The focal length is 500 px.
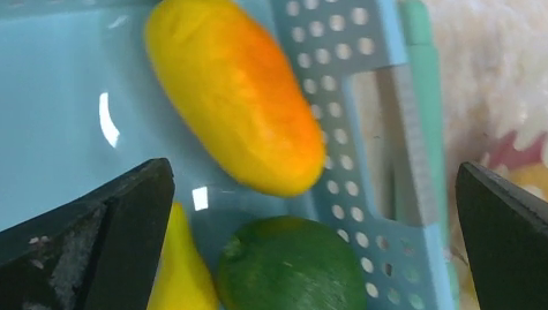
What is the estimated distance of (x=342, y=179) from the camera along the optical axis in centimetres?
27.4

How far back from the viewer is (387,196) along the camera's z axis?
25.4cm

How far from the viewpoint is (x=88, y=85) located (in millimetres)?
236

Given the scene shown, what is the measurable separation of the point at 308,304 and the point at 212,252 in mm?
67

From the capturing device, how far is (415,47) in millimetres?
318

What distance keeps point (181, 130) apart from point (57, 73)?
0.211 ft

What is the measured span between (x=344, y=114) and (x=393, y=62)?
0.141ft

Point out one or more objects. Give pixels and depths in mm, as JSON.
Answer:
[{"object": "dark green fruit", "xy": [292, 286], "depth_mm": 222}, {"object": "orange-yellow fruit", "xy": [233, 91], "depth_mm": 219}]

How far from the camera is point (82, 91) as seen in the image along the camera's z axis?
235 mm

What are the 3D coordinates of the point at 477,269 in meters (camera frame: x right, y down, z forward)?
(0.053, 0.029, 0.128)

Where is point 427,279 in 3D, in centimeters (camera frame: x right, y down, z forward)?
(7.6, 6.1, 24.7)

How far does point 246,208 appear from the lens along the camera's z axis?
279 millimetres

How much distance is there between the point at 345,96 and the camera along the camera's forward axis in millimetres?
250

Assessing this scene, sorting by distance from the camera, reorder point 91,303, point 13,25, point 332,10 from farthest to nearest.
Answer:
point 332,10, point 13,25, point 91,303

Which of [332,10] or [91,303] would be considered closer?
[91,303]

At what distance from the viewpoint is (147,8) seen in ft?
0.81

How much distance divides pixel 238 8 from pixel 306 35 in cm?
4.9
